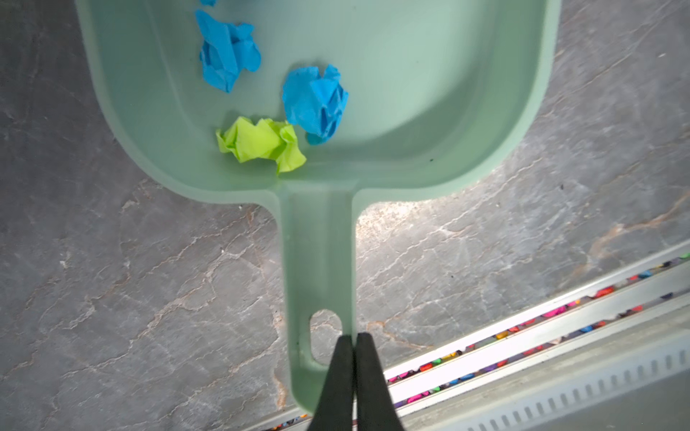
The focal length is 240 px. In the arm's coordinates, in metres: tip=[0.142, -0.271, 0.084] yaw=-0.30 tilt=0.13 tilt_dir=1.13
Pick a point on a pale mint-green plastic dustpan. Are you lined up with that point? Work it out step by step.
Pale mint-green plastic dustpan: pixel (444, 66)
Going straight down, the gripper lands at: (344, 251)
Error right in the picture ~ 0.043 m
Error up in the picture ~ 0.100 m
Picture right, in the arm's axes = (cos(yaw), sin(yaw)) = (cos(-0.30), sin(-0.30)) = (0.955, -0.296)
Picture up, in the arm's axes = (-sin(yaw), cos(yaw)) = (0.296, 0.955)
Move = error right * picture right + error up * picture up = 0.043 * (0.955, -0.296) + 0.100 * (0.296, 0.955) = (0.071, 0.083) m
Target = tip + move = (0.142, -0.271) + (0.071, 0.083) = (0.213, -0.188) m
Length of the move = sqrt(0.071**2 + 0.083**2) = 0.109 m
Lined up (within 0.02 m)? 0.109 >= 0.02, so no
